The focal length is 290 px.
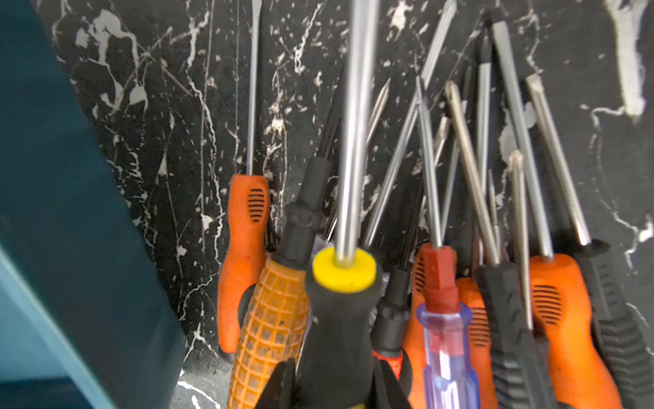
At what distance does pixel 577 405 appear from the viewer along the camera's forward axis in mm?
116

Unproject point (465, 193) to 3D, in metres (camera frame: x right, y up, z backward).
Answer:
(0.064, 0.005, -0.132)

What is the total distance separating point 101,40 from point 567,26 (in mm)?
204

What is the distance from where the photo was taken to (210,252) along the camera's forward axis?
0.503 feet

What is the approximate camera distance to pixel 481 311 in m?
0.119

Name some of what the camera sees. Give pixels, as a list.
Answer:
- screwdriver [341,319]

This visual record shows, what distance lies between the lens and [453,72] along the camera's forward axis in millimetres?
123

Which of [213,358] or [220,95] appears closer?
[220,95]

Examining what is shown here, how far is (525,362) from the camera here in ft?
0.342

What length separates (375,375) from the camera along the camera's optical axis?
0.076 meters

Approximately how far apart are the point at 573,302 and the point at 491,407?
0.053 metres

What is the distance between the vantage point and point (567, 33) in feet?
0.380

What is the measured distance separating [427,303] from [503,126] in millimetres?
78

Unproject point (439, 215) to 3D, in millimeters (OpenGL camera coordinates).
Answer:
(51, -5, -131)

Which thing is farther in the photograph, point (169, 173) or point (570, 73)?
point (169, 173)

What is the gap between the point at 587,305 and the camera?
0.115m

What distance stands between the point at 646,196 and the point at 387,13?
135 millimetres

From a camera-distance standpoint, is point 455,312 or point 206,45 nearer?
point 455,312
